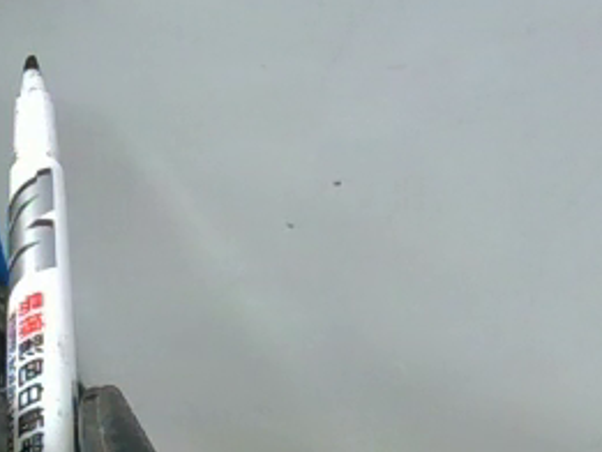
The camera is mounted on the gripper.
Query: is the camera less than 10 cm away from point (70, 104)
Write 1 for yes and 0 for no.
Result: 0
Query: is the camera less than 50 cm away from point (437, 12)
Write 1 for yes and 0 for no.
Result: 1
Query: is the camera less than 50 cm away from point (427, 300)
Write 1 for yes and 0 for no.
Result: 1
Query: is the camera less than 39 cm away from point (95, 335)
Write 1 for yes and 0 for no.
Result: 1
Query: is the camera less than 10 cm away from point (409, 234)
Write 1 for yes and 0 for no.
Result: 0
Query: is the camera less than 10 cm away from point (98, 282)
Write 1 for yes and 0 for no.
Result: 0
